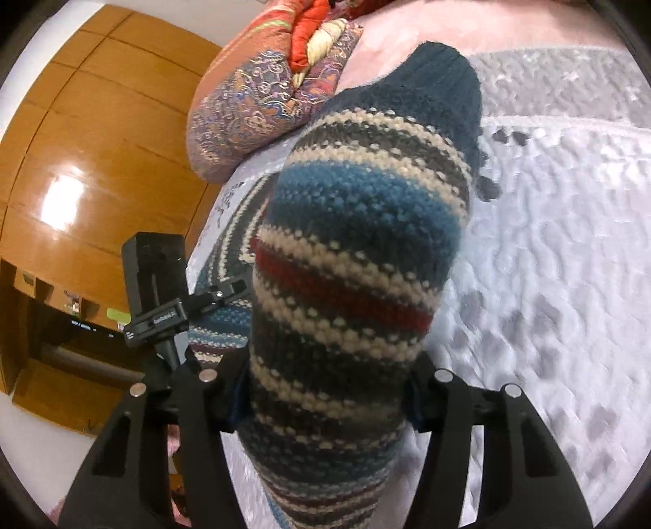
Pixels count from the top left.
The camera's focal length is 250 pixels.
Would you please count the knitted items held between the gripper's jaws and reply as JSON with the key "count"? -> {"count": 1}
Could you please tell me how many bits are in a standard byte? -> Eight bits
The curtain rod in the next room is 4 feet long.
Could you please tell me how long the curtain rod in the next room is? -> 4 feet
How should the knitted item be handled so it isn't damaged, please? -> Gently, without snagging the yarn.
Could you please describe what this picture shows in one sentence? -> A black gripper is holding a striped knitted item above a bed with a pale quilted cover, with bunched patterned orange fabric and glossy wooden furniture nearby.
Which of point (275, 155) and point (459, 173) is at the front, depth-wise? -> point (459, 173)
